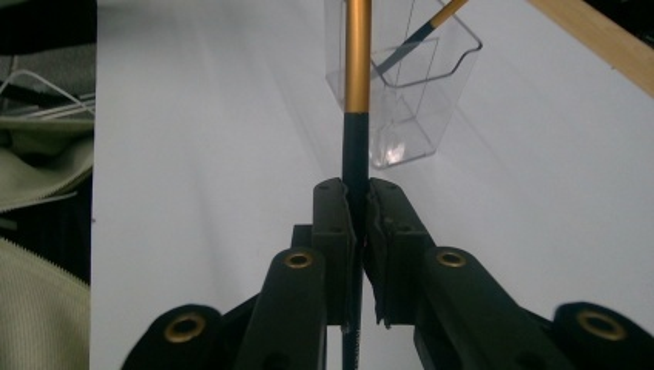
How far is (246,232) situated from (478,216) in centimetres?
17.5

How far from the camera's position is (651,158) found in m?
0.28

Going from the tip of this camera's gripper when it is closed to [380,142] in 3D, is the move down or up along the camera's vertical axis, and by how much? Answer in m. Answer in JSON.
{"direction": "up", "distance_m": 0.038}

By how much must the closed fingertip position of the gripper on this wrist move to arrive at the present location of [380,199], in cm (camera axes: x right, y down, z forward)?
(0.5, -0.3, -2.8)

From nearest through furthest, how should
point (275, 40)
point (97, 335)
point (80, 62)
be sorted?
point (97, 335) → point (275, 40) → point (80, 62)

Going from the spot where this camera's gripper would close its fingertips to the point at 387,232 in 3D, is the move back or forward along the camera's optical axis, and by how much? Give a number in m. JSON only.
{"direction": "back", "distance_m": 0.041}

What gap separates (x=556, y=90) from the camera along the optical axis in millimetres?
327

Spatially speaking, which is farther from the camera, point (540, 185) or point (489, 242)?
point (540, 185)

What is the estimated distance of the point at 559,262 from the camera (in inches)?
9.19

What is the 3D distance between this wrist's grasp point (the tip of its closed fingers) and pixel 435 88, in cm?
13.6

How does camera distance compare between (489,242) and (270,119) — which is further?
(270,119)

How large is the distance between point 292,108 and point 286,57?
0.08 meters

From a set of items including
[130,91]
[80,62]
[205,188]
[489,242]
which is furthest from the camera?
[80,62]

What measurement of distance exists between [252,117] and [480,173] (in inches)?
8.03

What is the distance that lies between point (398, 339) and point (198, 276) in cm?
13.8

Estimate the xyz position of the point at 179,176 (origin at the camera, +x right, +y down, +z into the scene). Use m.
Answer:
(-0.120, -0.007, 0.273)

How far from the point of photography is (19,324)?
8.34 inches

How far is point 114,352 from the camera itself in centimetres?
20.2

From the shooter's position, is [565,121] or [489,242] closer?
[489,242]

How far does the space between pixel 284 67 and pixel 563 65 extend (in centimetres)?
29.1

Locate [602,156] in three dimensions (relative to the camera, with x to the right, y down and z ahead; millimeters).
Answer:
(235, -24, 283)

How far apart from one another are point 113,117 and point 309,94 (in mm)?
182

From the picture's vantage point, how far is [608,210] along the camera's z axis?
25.5cm

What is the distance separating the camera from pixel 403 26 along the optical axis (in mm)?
267

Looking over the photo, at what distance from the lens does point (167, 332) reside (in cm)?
5.1

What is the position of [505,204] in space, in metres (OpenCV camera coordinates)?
(0.139, 0.015, 0.259)

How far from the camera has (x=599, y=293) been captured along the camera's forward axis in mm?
222
